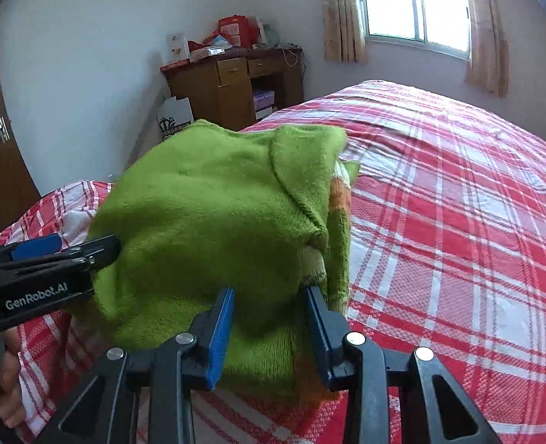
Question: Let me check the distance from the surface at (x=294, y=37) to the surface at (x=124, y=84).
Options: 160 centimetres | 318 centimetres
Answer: 160 centimetres

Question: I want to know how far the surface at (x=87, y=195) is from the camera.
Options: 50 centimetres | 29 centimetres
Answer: 29 centimetres

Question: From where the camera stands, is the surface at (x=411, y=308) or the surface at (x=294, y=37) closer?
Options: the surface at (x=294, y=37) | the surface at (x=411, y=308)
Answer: the surface at (x=411, y=308)

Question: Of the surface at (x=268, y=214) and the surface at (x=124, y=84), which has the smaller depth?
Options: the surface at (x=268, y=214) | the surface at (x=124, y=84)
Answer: the surface at (x=268, y=214)

